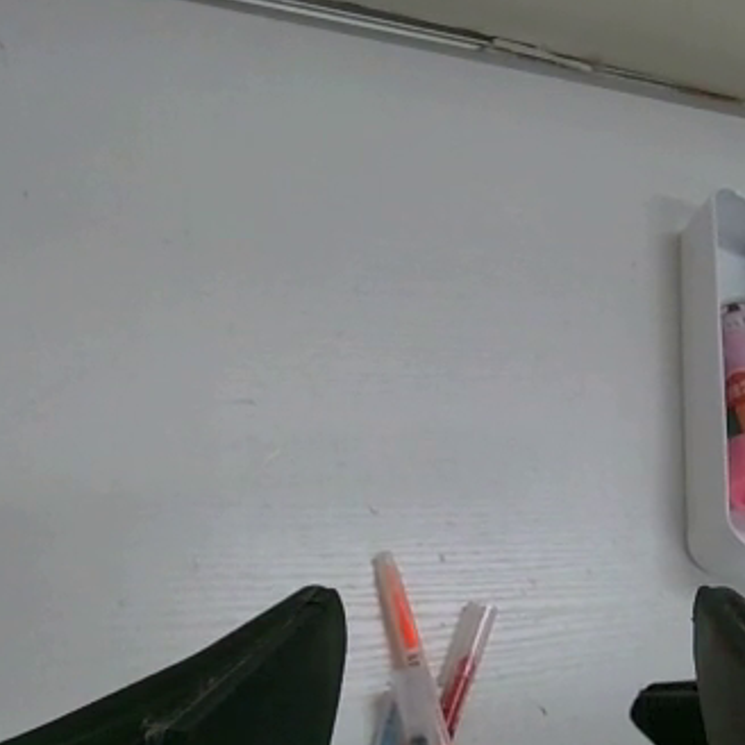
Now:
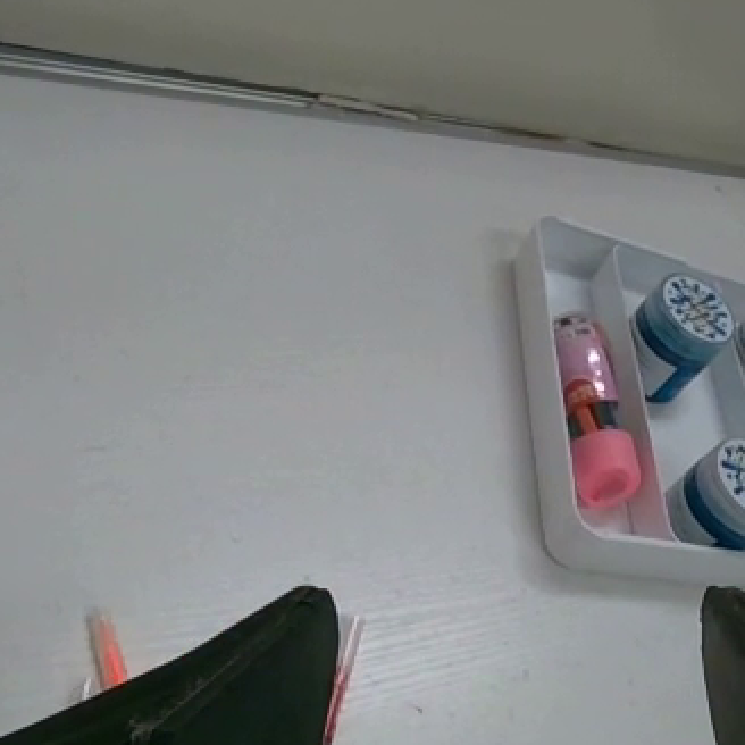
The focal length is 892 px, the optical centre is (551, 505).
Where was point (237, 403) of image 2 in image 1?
[386, 365]
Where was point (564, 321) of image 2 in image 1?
[732, 307]
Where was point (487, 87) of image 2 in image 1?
[670, 41]
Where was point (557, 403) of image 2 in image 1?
[717, 396]
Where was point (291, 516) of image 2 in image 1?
[431, 491]
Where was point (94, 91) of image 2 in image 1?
[270, 22]
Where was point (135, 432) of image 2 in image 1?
[283, 388]
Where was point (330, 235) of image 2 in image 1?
[494, 191]
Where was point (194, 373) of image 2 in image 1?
[346, 330]
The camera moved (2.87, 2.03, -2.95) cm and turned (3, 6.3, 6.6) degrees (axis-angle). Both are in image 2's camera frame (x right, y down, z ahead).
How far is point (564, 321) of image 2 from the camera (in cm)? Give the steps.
Same point in image 1: (732, 307)
Lens distortion: small
Corrected for the turn = (732, 307) rotated by (-3, -6.3, -6.6) degrees = (610, 345)
Disparity in x = 610 - 564 = 46 px
Pixels from centre = 610 - 551 = 59 px
Depth = (focal length * move right - pixels from centre * move ahead) / disparity = (892 * 2.87 - 59 * (-2.95)) / 46 = (2560.04 - (-174.05)) / 46 = 2734.09 / 46 = 59.4 cm
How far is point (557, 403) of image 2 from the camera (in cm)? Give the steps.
Same point in image 1: (717, 396)
Lens distortion: small
Corrected for the turn = (717, 396) rotated by (-3, -6.3, -6.6) degrees = (606, 432)
Disparity in x = 606 - 557 = 49 px
Pixels from centre = 606 - 551 = 55 px
Depth = (focal length * move right - pixels from centre * move ahead) / disparity = (892 * 2.87 - 55 * (-2.95)) / 49 = (2560.04 - (-162.25)) / 49 = 2722.29 / 49 = 55.6 cm
